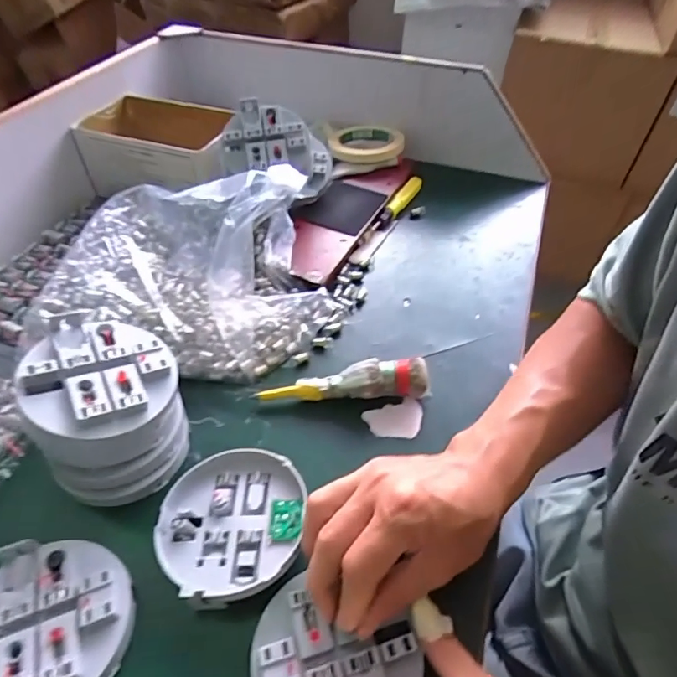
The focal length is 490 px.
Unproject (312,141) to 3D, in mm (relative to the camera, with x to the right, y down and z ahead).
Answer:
(-32, -248, 615)

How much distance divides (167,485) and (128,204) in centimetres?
34.2

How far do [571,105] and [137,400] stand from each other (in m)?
1.63

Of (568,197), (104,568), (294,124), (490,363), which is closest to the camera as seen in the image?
(104,568)

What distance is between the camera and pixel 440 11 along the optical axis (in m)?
1.39

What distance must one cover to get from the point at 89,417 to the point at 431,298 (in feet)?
1.20

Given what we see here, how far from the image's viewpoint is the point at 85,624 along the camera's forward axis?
0.30m

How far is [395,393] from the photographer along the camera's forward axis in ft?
1.44

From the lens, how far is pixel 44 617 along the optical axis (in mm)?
308

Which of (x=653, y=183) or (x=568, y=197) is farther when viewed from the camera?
(x=568, y=197)

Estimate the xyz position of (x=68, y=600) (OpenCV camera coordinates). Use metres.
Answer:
(-0.173, 0.167, 0.313)

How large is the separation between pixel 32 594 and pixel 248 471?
15.5 centimetres

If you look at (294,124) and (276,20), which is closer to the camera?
(294,124)

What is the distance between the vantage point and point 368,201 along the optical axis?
623mm

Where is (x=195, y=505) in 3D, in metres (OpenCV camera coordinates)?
(-0.106, 0.123, 0.362)

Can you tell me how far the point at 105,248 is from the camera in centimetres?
51.4

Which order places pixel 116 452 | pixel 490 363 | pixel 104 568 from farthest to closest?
pixel 490 363, pixel 116 452, pixel 104 568

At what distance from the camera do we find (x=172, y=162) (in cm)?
58.9

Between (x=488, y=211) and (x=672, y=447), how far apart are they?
0.46 meters

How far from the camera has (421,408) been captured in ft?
1.46

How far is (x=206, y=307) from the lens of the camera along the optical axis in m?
0.49

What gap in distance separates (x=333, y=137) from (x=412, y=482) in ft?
1.83

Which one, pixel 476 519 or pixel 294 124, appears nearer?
pixel 476 519
